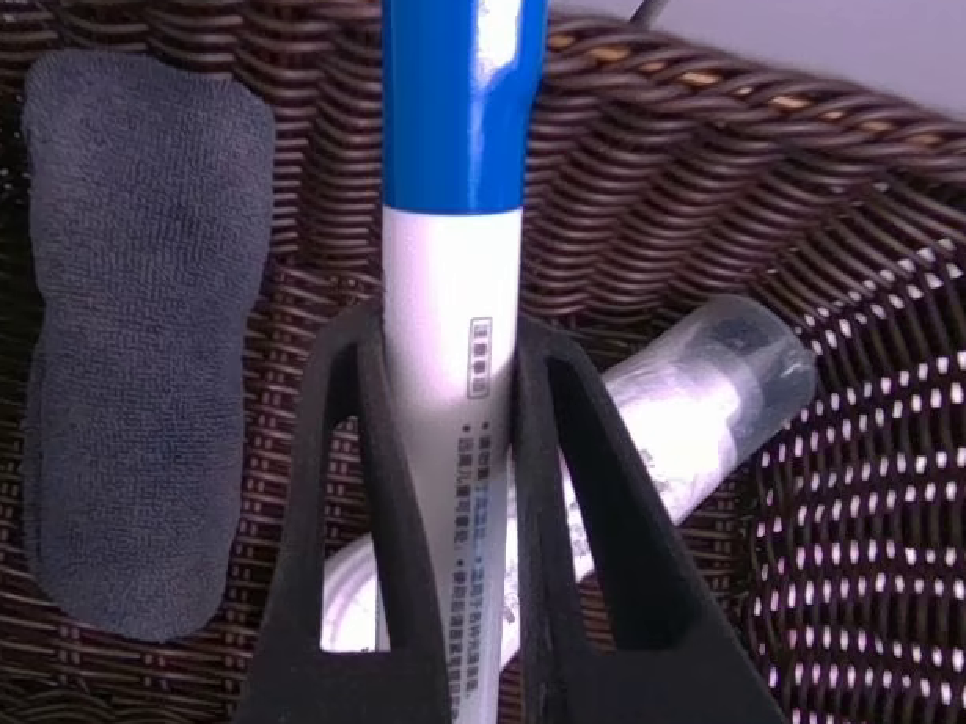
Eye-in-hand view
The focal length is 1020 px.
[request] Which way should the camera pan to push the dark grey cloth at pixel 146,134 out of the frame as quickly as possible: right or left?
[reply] right
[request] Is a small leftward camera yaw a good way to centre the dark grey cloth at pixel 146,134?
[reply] yes
